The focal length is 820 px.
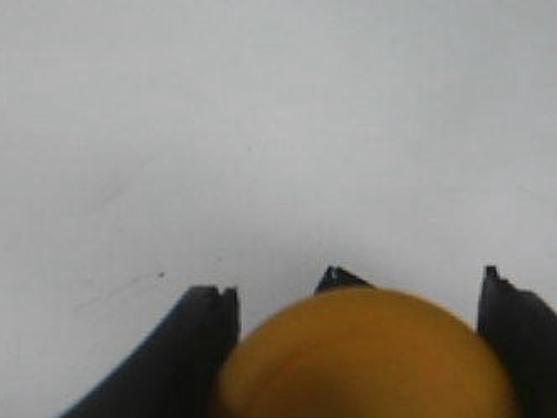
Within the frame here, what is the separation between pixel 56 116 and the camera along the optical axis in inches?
9.16

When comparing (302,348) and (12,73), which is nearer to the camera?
(302,348)

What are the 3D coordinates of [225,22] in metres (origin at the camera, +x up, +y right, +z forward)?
(0.053, -0.015, 0.233)

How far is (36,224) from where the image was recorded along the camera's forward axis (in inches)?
9.03

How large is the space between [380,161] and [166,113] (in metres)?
0.061

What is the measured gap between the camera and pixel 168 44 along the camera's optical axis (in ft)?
0.765

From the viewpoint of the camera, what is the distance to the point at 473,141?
0.733 feet

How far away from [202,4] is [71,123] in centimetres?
4.9

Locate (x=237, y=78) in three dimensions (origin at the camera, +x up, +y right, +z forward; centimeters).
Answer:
(3.7, -1.2, 23.1)

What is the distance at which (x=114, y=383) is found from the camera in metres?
0.095

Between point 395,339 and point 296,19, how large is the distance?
14.7 cm

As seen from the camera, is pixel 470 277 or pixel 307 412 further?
pixel 470 277

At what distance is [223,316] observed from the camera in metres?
0.121

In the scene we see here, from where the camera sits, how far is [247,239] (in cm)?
22.5

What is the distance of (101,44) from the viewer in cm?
23.5

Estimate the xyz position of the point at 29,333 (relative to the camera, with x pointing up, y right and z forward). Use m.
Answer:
(-0.032, -0.064, 0.226)

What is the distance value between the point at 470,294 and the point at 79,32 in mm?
130

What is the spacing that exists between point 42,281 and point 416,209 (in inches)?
3.99

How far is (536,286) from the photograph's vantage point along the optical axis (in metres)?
0.218

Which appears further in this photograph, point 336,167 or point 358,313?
point 336,167

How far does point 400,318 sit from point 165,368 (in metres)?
0.030
